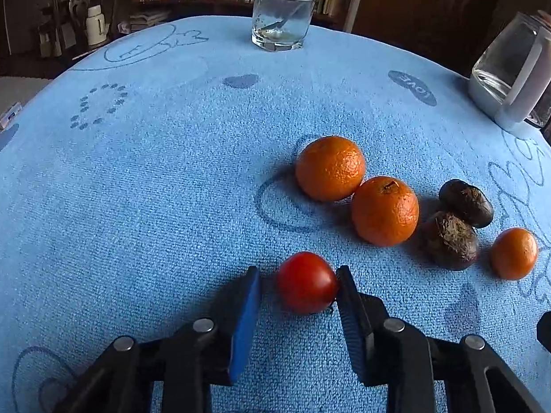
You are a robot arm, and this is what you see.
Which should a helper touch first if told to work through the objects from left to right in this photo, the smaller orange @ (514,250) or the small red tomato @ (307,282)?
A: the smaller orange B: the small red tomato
B: the small red tomato
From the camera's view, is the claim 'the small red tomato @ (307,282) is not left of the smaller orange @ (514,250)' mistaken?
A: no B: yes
B: yes
